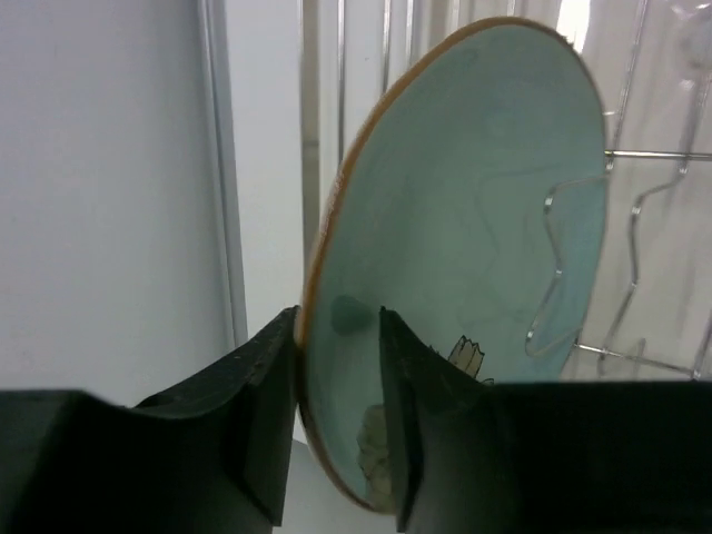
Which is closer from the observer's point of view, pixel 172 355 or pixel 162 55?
pixel 162 55

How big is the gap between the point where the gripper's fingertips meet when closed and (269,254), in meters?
0.293

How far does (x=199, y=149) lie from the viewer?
1.527 ft

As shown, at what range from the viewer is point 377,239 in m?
0.134

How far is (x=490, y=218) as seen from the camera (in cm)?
17.8

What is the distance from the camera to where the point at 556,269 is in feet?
0.736

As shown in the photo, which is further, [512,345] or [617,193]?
[617,193]

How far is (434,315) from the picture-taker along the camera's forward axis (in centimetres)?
17.4

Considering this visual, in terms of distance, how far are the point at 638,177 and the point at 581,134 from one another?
0.072 metres

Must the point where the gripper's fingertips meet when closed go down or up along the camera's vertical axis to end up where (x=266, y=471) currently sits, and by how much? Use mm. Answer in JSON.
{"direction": "down", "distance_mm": 30}

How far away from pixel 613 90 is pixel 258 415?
25.4cm

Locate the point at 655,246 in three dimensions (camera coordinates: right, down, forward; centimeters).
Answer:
(16.7, -1.2, 24.4)

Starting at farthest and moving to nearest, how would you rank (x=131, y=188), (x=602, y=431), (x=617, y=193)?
(x=131, y=188)
(x=617, y=193)
(x=602, y=431)

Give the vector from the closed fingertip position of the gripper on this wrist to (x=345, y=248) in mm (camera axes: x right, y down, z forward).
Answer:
(3, -24, -27)

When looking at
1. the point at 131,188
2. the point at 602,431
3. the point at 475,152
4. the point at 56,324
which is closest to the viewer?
the point at 602,431

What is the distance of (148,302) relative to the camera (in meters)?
0.447

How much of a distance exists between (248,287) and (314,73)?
221 mm

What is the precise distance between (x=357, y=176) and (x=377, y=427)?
8.9 centimetres

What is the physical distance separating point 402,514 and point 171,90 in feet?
1.467

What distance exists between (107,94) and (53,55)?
0.150 feet

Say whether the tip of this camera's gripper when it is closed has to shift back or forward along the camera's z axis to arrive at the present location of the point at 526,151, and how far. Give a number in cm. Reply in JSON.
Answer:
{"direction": "forward", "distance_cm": 2.9}

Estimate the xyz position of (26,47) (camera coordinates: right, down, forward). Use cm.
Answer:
(-25.6, -16.9, 33.2)

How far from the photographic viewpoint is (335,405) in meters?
0.136

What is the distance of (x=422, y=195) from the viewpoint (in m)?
0.146

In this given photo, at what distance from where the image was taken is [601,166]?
0.217 m

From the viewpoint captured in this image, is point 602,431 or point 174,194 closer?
point 602,431

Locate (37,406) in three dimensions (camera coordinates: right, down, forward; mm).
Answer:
(-27, 12, 36)
